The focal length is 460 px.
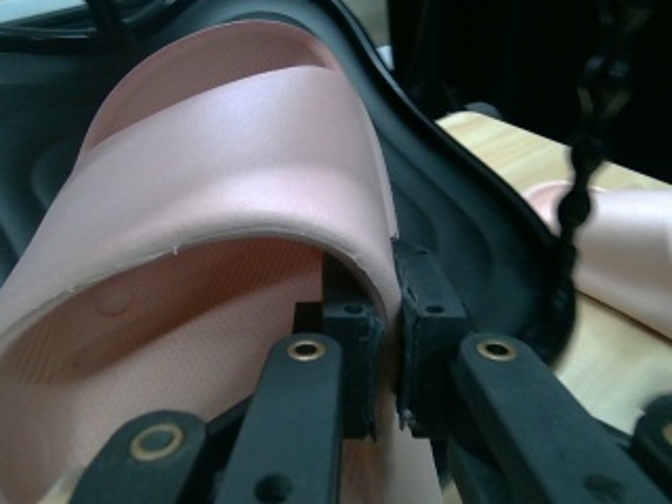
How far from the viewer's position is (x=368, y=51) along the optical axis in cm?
27.0

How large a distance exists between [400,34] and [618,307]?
1018 millimetres

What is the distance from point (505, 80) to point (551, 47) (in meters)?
0.136

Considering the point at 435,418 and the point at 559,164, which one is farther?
the point at 559,164

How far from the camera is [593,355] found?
31.1 cm

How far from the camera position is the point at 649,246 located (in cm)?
30.1

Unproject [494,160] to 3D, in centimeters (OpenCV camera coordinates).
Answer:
(17.9, -10.3, 51.7)

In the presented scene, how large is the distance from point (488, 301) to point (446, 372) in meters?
0.149

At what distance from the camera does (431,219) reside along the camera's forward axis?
0.786ft

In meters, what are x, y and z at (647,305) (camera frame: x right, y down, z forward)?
(0.213, 0.037, 0.313)

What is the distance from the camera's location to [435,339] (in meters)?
0.078

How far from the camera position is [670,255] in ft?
0.959

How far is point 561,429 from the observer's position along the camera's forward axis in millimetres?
55

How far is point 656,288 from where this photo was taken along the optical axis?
305 mm

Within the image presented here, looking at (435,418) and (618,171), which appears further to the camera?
(618,171)

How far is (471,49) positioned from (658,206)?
102.7 centimetres

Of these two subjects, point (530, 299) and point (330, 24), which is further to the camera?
point (330, 24)

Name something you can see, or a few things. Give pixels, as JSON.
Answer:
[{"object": "pink strap", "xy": [240, 166]}]
